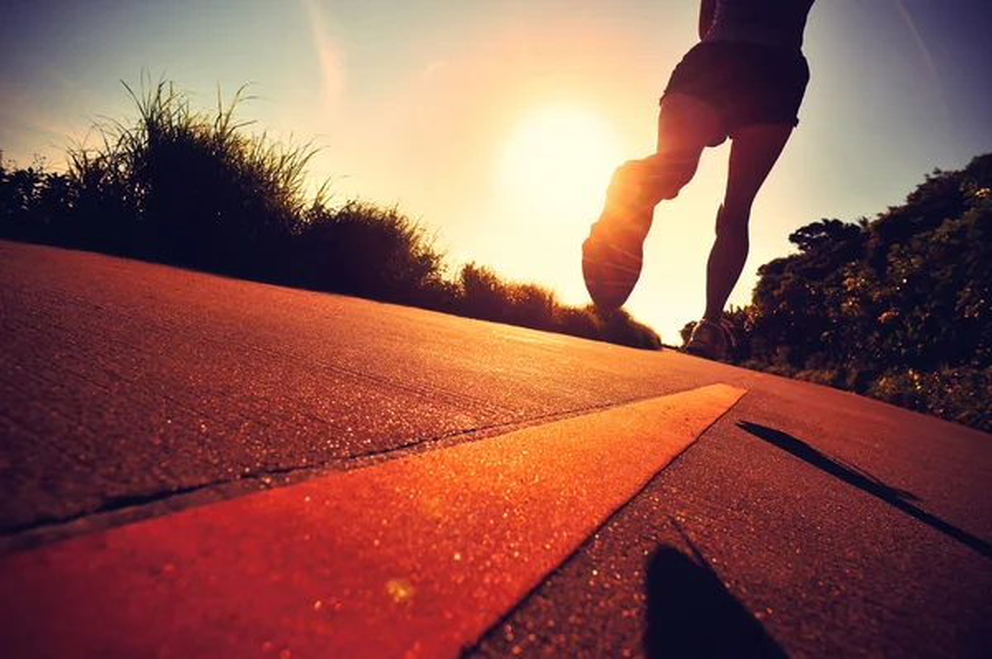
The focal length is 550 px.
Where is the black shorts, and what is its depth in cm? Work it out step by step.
Location: (743, 83)
Endpoints: (672, 73), (804, 91)
Apparent size = √((804 - 672)² + (91 - 73)²) = 133 px
Real size ≈ 37.0 cm
Distance from the camera = focal length × real size / apparent size = 550 × 37.0 / 133 = 153.0 cm
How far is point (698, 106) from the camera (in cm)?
152.1
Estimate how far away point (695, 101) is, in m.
1.52
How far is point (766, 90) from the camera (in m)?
1.52
